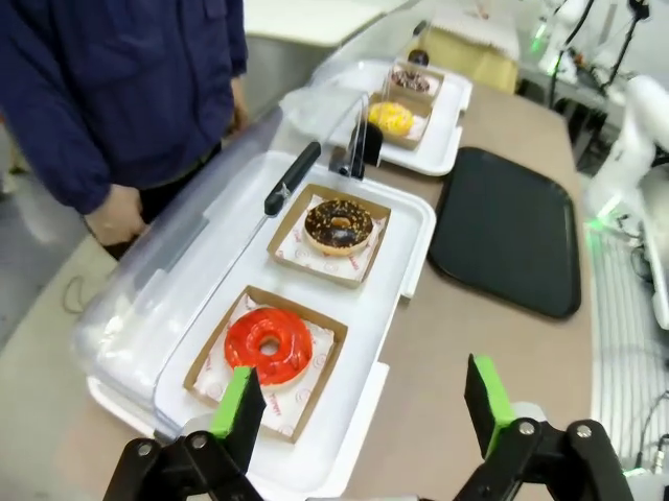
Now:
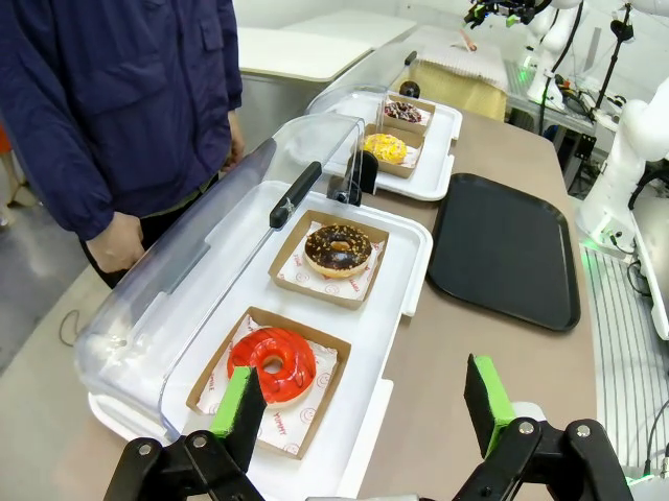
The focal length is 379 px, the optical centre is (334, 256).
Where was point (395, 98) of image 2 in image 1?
[403, 66]
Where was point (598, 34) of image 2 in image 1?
[614, 10]
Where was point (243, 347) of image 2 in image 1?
[239, 327]
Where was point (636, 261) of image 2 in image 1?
[640, 245]
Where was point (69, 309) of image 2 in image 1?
[73, 275]
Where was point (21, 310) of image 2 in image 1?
[24, 277]
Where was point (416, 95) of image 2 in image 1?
[425, 63]
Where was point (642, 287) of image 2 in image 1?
[645, 272]
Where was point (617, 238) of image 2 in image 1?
[623, 221]
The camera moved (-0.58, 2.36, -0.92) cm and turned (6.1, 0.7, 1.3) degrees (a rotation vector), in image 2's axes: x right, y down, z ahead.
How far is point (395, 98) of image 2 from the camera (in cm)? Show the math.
Match in image 1: (403, 66)
Lens distortion: too large to triangulate
Depth by eye ≈ 94.2 cm
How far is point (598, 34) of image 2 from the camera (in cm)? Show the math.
Match in image 1: (614, 10)
Lens distortion: too large to triangulate
Depth by eye ≈ 182.2 cm
